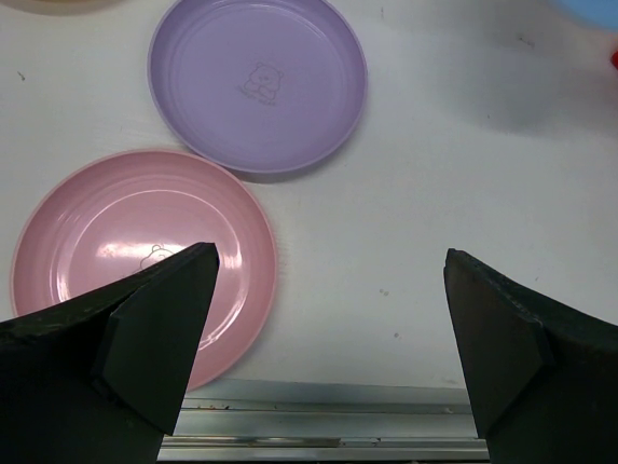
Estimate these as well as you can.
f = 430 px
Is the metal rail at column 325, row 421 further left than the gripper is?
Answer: yes
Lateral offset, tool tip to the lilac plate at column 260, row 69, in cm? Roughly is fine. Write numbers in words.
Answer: left: eight centimetres
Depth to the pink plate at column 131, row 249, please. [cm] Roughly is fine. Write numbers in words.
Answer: thirty-five centimetres
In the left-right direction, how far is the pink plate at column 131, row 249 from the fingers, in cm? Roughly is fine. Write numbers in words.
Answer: left: seventeen centimetres
